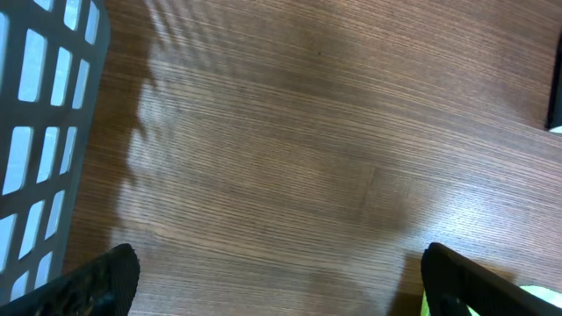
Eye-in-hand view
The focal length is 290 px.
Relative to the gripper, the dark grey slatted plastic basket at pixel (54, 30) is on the left.
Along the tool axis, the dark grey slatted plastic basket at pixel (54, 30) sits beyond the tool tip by 2.9 in.
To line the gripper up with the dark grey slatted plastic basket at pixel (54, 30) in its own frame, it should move 4.2 in left and 2.7 in up.
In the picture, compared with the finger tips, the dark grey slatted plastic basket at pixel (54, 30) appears higher.
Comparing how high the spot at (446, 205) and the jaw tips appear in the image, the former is higher.
